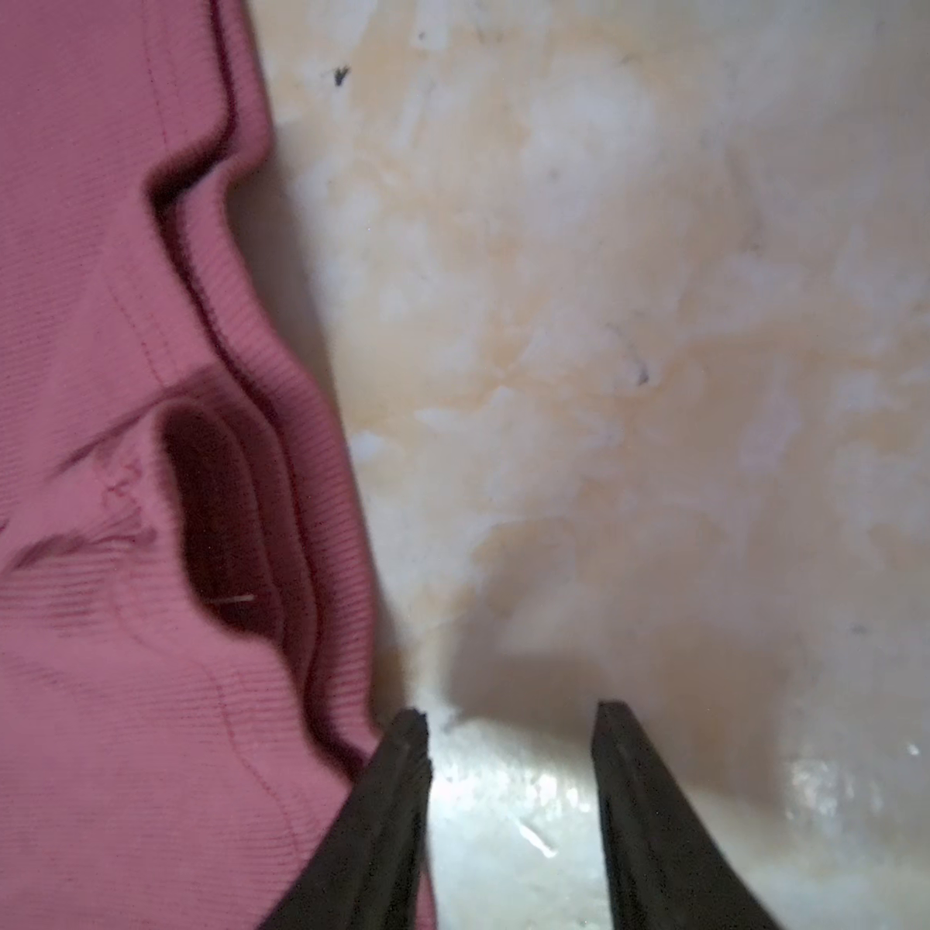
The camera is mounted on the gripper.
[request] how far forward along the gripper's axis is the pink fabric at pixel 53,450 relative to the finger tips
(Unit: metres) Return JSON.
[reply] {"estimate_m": 0.05}
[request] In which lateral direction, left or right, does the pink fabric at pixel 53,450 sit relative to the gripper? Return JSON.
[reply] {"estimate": "left"}
